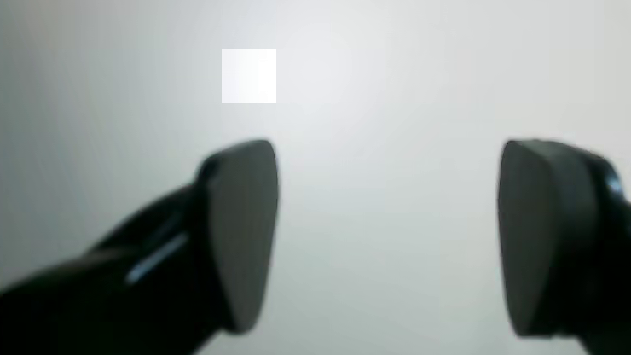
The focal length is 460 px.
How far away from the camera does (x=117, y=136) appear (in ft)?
0.80

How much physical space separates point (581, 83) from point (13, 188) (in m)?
0.34

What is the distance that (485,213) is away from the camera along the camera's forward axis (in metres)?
0.28

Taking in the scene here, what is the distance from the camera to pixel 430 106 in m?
0.28

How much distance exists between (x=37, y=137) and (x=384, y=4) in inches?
7.91

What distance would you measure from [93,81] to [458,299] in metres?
0.22

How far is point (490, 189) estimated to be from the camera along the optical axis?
27.9cm

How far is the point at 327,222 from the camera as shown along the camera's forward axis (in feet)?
0.84

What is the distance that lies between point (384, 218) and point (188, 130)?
0.373 ft

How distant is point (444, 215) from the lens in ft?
0.89

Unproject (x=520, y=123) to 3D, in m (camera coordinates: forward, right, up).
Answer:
(0.294, 0.137, 0.037)

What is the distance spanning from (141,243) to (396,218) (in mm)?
202

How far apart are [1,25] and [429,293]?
0.827 ft

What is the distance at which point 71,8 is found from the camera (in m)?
0.26

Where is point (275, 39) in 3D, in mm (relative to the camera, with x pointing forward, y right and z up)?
(273, -20, 78)

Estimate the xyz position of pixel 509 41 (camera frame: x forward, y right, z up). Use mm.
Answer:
(307, 135, 94)

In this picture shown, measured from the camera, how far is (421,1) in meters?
0.30

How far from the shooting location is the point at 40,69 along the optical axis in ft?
0.81
